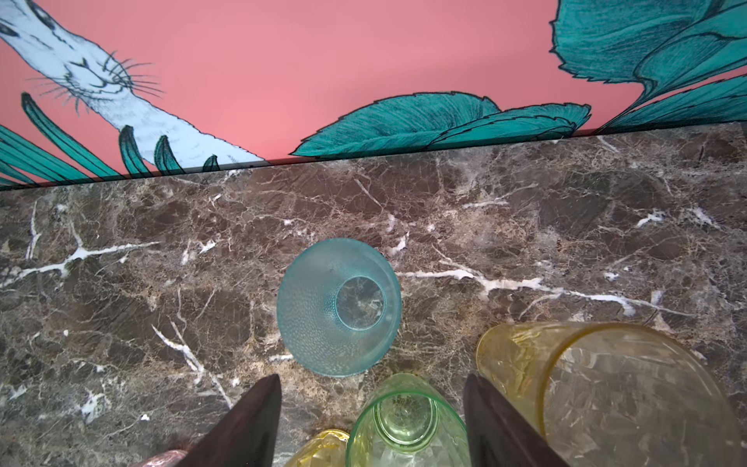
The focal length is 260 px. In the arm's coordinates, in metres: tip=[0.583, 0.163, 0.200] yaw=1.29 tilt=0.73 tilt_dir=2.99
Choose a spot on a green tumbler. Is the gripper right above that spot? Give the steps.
Green tumbler: pixel (404, 420)
Going straight down, the gripper lands at: (380, 360)
Offset right in the image ≈ 0.013 m
Offset up in the image ≈ -0.067 m
Image right, in the arm's axes = (cos(yaw), sin(yaw)) = (cos(1.29), sin(1.29)) = (0.277, 0.961)
Image up, in the arm's axes = (-sin(yaw), cos(yaw)) = (-0.961, 0.277)
Move = offset right · image right + offset up · image up = 0.013 · (0.277, 0.961) + (-0.067) · (-0.961, 0.277) = (0.068, -0.006) m
Goal = tip + move = (0.583, 0.163) + (0.068, -0.006) = (0.651, 0.157) m
Distance to move = √(0.068² + (-0.006)²) = 0.068 m
Lined up (within 0.02 m)? 0.068 ≥ 0.02, so no
